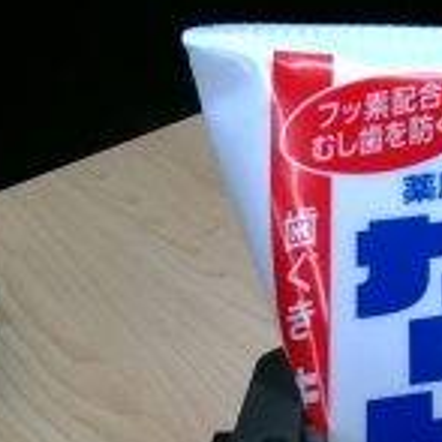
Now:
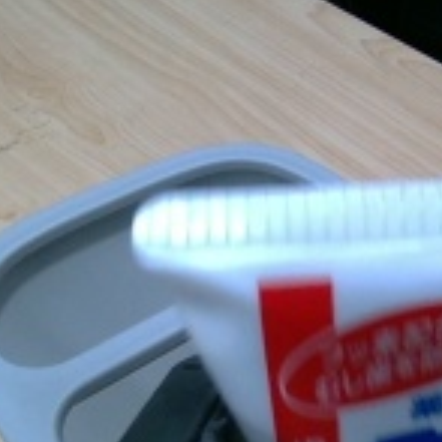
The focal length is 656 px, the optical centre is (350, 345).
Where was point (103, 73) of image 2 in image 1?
hidden
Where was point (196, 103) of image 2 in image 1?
hidden
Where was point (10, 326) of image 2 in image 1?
hidden
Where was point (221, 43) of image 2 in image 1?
hidden
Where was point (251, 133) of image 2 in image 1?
hidden
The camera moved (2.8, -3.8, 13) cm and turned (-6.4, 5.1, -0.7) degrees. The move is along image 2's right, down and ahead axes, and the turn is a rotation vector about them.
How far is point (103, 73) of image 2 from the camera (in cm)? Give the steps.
Same point in image 1: hidden, so can't triangulate
Depth by eye ≈ 35.2 cm
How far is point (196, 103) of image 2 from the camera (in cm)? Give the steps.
Same point in image 1: hidden, so can't triangulate
Depth by eye ≈ 34.1 cm
